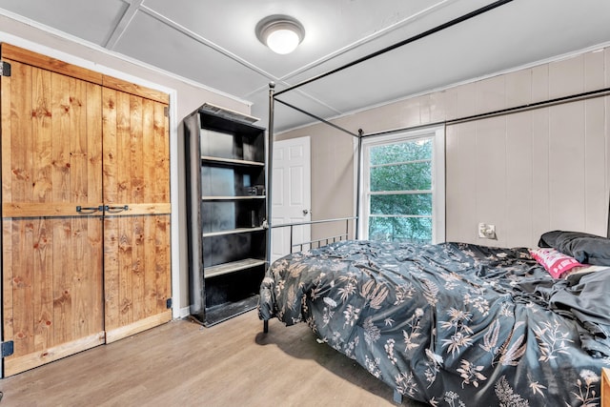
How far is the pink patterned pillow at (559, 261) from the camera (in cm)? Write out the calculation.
Edges: (529, 250), (582, 266)
Real size ≈ 33.5 cm
Apparent size = sqrt((582 - 529)^2 + (266 - 250)^2) = 55 px
Focal length ≈ 250 px
Distance from the camera = focal length * real size / apparent size = 250 * 33.5 / 55 = 152.3 cm
